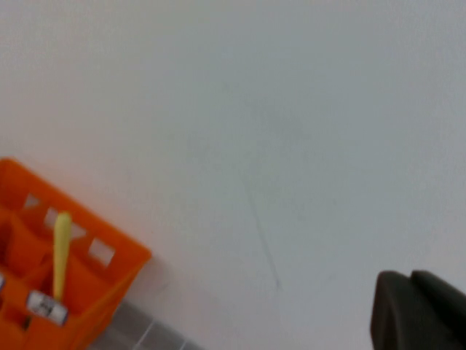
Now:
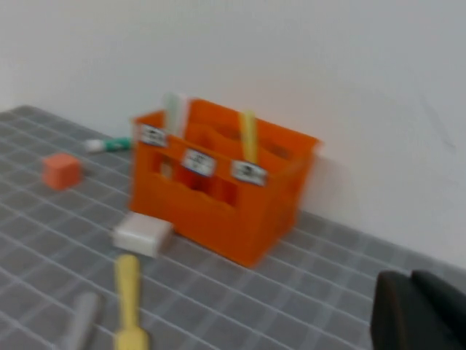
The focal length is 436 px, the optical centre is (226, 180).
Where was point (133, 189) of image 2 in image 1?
out of view
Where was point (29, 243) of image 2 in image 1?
out of view
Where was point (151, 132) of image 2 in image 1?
out of view
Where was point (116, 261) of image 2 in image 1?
out of view
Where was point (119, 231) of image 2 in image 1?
out of view
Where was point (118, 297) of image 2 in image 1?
out of view
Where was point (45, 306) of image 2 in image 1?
out of view
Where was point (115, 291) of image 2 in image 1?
out of view
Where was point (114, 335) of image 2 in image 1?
out of view
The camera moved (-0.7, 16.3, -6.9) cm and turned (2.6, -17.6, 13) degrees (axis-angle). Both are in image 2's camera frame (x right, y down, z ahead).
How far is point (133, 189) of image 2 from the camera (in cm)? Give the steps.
Same point in image 1: out of view, so can't triangulate
Estimated depth ≈ 55.4 cm
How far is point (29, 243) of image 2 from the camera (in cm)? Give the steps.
Same point in image 1: out of view, so can't triangulate
Estimated depth ≈ 48.9 cm
